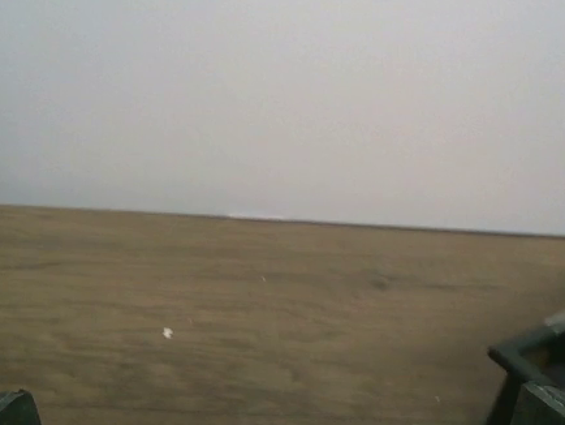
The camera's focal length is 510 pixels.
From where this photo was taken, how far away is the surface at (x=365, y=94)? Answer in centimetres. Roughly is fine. 47cm.
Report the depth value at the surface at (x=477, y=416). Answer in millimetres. 313mm.
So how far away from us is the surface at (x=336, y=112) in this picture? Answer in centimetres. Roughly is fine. 48cm.
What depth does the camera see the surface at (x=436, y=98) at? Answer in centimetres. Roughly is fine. 47cm.
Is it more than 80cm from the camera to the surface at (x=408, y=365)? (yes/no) No.
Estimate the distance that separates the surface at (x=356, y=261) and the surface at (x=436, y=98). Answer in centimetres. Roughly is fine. 17cm.
